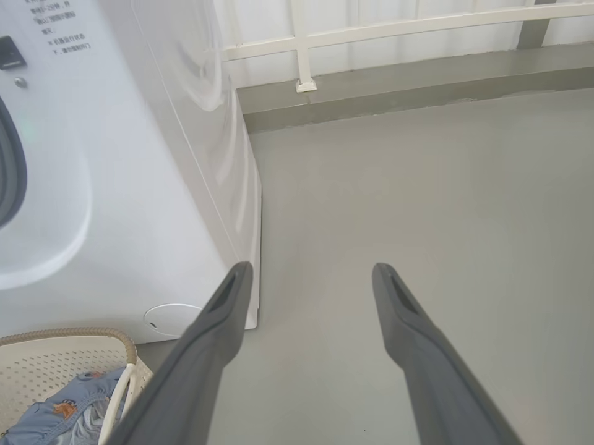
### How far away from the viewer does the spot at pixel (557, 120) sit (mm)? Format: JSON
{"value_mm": 798}

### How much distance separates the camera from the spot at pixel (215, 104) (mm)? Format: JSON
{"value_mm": 426}

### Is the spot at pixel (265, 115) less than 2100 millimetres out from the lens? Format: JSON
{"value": true}

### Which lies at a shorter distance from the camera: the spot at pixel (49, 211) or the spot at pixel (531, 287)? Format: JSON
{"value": "spot at pixel (49, 211)"}

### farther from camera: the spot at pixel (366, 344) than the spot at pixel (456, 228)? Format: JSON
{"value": false}

